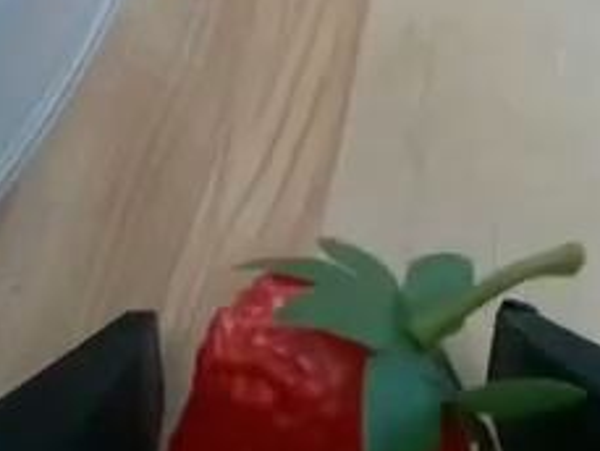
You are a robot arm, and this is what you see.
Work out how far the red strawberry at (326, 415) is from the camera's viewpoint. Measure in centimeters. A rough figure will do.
9
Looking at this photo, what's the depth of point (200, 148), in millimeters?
127
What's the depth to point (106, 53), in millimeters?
132
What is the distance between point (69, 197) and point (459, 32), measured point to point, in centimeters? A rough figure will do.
7
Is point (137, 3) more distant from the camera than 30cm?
No
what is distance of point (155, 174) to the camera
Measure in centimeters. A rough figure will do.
12
